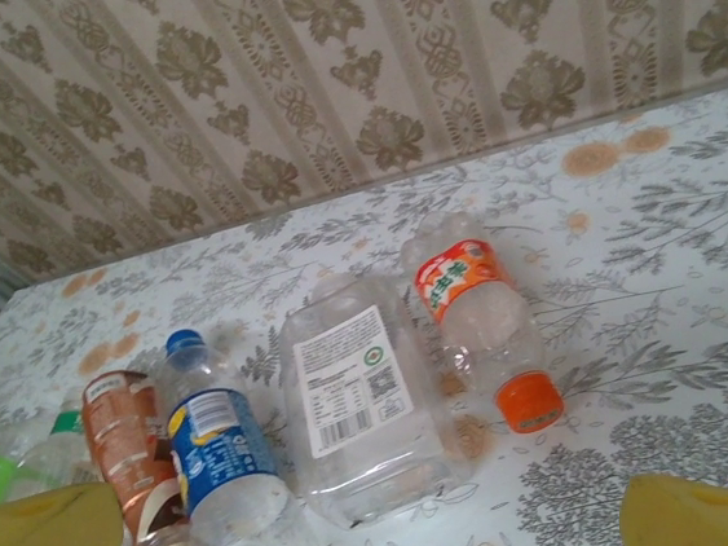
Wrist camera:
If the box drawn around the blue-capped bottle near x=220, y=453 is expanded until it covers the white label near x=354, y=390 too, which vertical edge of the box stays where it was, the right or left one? left
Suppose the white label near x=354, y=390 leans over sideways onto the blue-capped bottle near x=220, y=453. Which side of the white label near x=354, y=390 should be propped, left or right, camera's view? left
